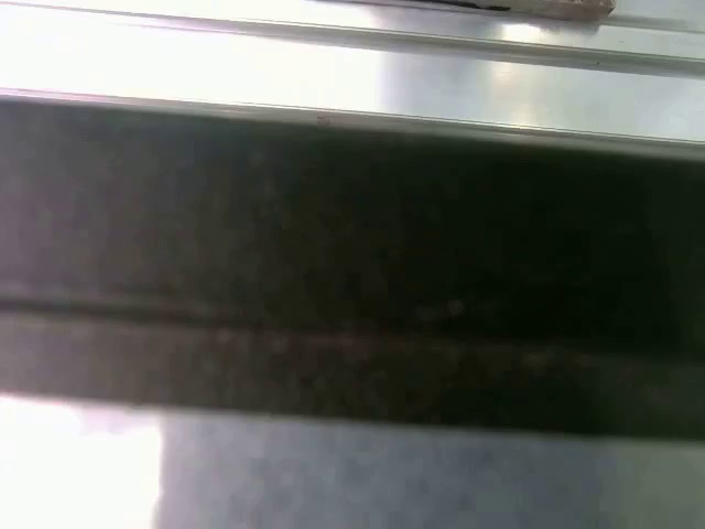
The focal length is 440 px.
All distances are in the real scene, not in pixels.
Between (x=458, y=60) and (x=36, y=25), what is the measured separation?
192 mm

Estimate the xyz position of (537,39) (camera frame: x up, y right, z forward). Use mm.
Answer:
(107, 87, 201)

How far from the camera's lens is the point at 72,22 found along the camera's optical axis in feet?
0.645

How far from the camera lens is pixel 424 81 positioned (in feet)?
0.651

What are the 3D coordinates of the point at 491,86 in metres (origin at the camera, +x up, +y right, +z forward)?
(0.084, 0.065, 0.199)

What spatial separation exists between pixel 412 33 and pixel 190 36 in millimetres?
102

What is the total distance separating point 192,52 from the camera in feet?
0.648

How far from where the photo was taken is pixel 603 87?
200mm

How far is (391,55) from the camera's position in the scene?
0.654ft

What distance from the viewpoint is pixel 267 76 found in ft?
0.645

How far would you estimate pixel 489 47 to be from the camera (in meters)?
0.201

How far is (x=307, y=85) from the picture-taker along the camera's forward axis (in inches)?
7.73

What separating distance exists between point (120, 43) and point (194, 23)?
0.034 meters

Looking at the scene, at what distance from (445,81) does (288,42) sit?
0.074 meters

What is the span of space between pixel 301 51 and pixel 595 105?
13.7 cm

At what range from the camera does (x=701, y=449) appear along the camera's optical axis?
174 millimetres

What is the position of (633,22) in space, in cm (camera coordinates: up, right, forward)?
(11.6, 13.3, 20.3)
